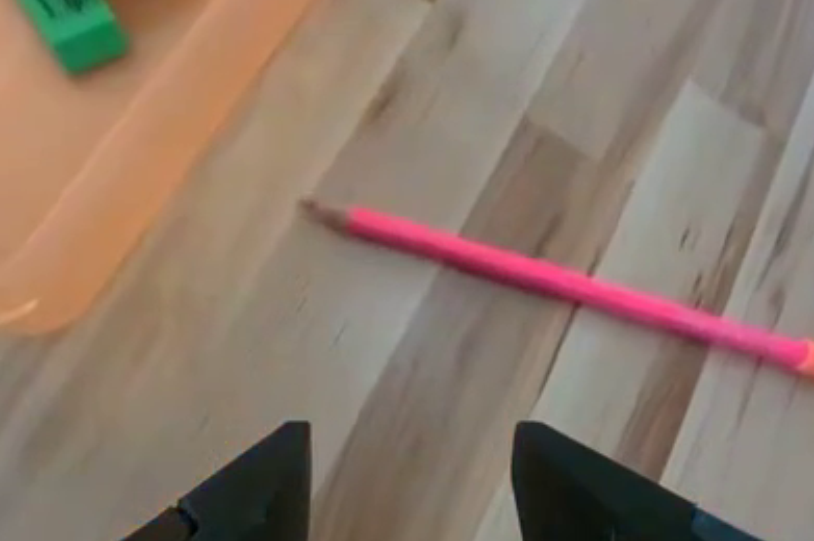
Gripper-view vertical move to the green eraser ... up
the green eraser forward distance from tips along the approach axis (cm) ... 11
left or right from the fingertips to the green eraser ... left
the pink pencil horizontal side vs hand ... right
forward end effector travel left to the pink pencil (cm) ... 10
